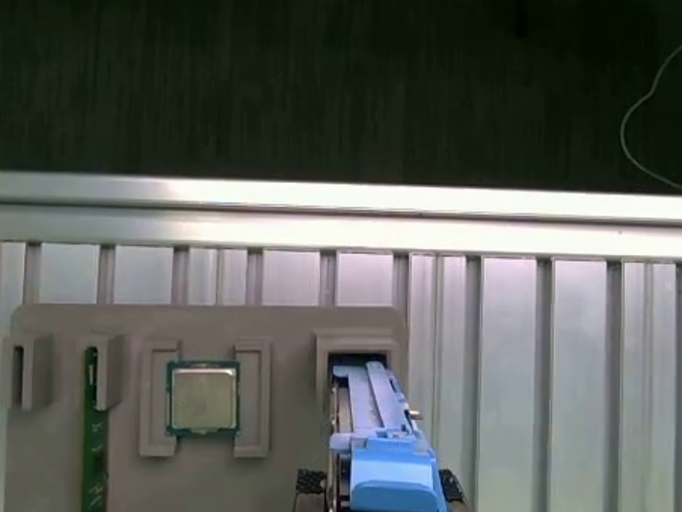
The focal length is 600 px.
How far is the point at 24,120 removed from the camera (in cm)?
112.6

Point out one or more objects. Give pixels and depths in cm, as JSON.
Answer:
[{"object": "processor chip", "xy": [202, 399], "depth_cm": 30.0}, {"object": "carrier", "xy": [390, 503], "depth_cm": 12.4}, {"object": "memory stick", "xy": [92, 458], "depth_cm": 29.4}]

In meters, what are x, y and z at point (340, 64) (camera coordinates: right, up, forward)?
(-0.001, 0.374, 1.152)

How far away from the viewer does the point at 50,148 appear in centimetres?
112.6

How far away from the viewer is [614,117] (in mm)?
1182

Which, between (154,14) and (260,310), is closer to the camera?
(260,310)

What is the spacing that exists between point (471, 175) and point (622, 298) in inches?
33.77

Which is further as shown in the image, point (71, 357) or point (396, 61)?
point (396, 61)

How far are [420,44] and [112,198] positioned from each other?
3.169ft

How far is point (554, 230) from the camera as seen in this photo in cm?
33.1

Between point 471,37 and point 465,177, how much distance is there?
0.921ft

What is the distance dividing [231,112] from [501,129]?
1.735 ft

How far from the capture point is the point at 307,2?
1150mm

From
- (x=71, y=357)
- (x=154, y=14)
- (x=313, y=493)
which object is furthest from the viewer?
(x=154, y=14)

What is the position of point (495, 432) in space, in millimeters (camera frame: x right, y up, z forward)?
(84, -96, 327)

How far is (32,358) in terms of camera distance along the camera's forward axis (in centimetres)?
28.8

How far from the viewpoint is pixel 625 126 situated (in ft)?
3.883

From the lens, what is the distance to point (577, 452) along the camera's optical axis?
0.328 m
